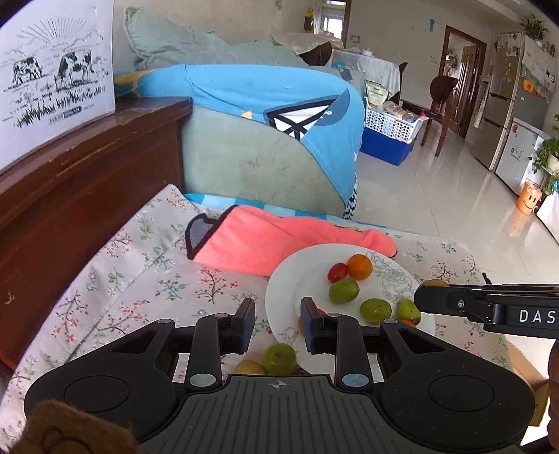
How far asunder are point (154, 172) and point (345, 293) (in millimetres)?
336

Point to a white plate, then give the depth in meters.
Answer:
(307, 258), 0.333 meters

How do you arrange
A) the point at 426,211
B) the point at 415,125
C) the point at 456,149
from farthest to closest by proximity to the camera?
the point at 456,149 → the point at 415,125 → the point at 426,211

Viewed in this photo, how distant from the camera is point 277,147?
41.1 cm

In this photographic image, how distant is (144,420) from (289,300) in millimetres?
243

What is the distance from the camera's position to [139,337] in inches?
3.13

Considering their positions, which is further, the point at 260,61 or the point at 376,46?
the point at 376,46

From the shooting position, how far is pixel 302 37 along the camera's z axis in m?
1.54

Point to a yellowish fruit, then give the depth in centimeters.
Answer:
(249, 367), 20.5 centimeters

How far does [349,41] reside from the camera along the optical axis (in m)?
3.33

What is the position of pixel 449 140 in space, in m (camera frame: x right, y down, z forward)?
(2.440, -1.459, 2.971)

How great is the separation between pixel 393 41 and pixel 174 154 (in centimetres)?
464.6

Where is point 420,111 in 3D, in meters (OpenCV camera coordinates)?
(1.100, -1.017, 1.643)

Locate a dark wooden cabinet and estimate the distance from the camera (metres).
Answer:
(70, 175), 0.200 metres

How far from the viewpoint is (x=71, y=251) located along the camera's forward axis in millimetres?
235

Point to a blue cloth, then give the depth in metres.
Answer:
(266, 105), 0.370 metres

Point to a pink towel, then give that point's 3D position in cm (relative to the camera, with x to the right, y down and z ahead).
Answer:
[280,238], at (0.0, -0.5, 34.8)

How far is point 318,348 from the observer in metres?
0.10

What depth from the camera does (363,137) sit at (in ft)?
5.47

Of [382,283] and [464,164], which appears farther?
[464,164]

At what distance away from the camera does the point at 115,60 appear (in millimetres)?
471

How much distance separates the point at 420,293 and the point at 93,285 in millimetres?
329

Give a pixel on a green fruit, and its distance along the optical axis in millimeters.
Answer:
[280,358], 207 millimeters
